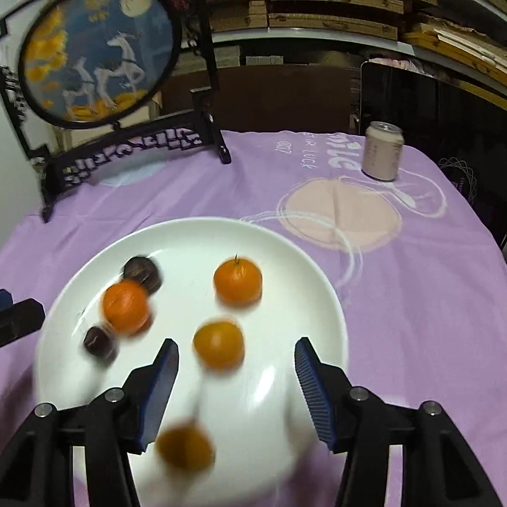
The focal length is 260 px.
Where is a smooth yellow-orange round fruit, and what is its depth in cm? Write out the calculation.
Location: (219, 342)
Endpoints: (215, 321), (222, 370)
Size in pixels = √((222 - 215)² + (370 - 321)²) = 49 px
True size ≈ 3.4 cm
Depth = focal length · true size / size in pixels = 260 · 3.4 / 49 = 18.0 cm
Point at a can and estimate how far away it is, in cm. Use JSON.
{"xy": [385, 140], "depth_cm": 30.9}
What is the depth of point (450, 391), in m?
0.14
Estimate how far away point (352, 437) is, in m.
0.06
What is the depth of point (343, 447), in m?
0.06
